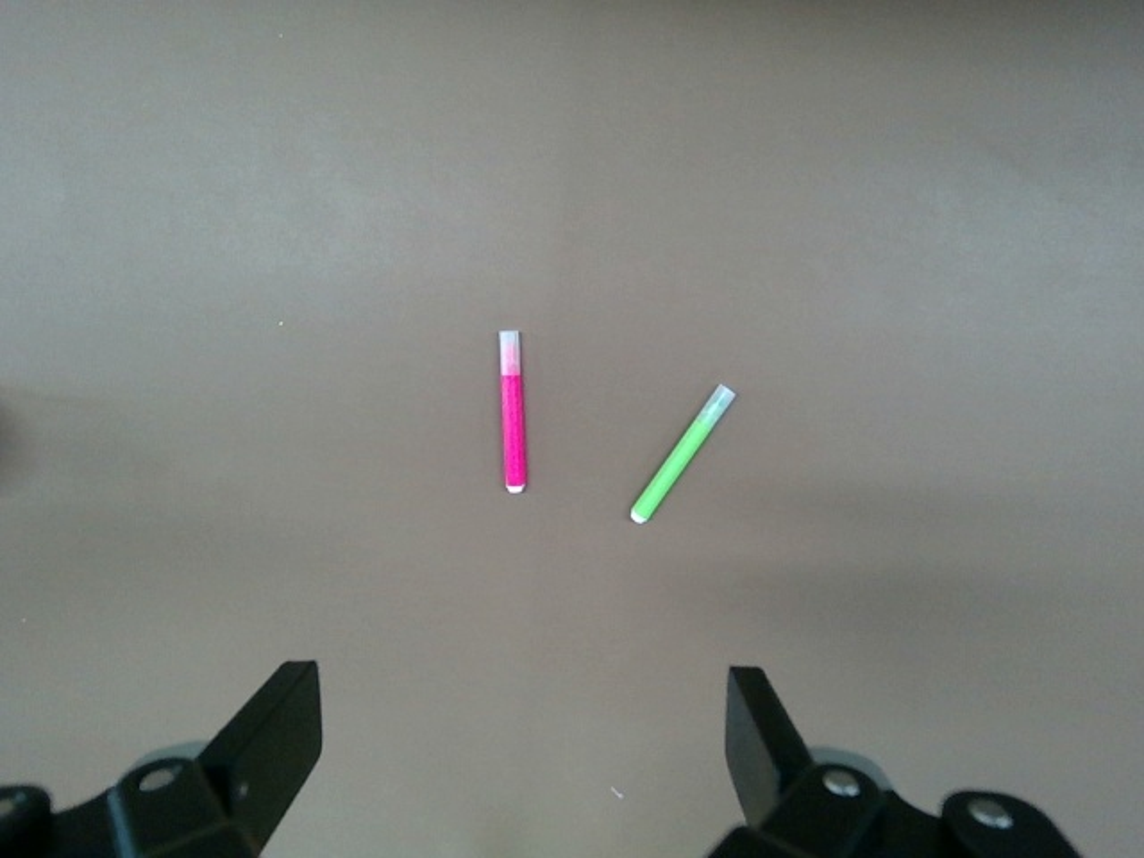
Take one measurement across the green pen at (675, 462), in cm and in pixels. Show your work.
Real size ~ 13.3 cm
Edge pixels: (634, 522), (728, 389)
Size in the image = sqrt((728 - 634)**2 + (522 - 389)**2) = 163 px
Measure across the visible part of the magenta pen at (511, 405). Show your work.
Real size ~ 13.2 cm
Edge pixels: (508, 331), (516, 491)
Size in the image = sqrt((516 - 508)**2 + (491 - 331)**2) = 160 px
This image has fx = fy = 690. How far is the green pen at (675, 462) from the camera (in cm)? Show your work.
Depth = focal length * real size / size in the image = 690 * 13.3 / 163 = 56.3 cm
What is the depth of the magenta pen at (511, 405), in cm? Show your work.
Depth = focal length * real size / size in the image = 690 * 13.2 / 160 = 56.9 cm
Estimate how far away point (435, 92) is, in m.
0.53
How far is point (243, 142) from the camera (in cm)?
54.5
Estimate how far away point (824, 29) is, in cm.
51.8
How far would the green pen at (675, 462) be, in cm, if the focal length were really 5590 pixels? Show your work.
Depth = focal length * real size / size in the image = 5590 * 13.3 / 163 = 456.1 cm
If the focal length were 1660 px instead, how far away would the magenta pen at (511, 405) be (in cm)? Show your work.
Depth = focal length * real size / size in the image = 1660 * 13.2 / 160 = 136.9 cm
